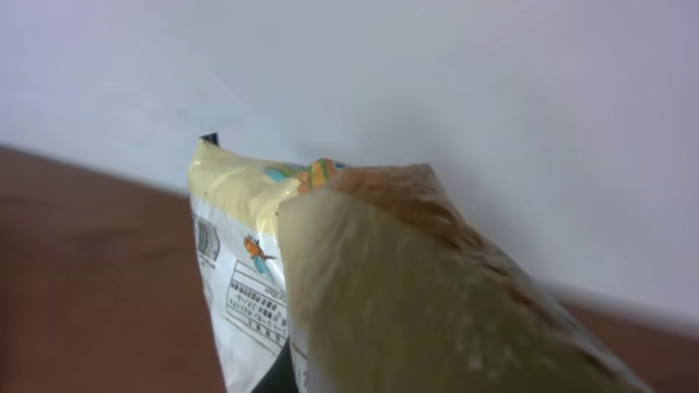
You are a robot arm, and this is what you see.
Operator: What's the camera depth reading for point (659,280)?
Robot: Estimated at 0.395 m.
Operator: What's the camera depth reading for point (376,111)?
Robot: Estimated at 0.335 m.
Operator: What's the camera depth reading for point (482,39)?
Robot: Estimated at 0.267 m.
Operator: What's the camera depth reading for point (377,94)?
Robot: Estimated at 0.322 m.
